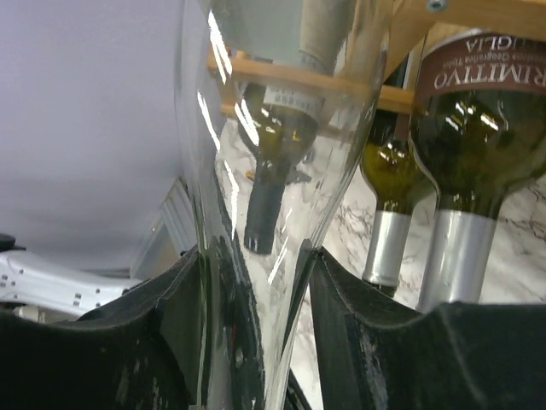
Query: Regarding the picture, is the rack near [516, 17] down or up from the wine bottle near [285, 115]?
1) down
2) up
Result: 2) up
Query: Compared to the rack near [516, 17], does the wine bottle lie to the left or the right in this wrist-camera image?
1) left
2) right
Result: 1) left
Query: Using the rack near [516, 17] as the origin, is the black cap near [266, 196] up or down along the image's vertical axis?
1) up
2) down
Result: 2) down
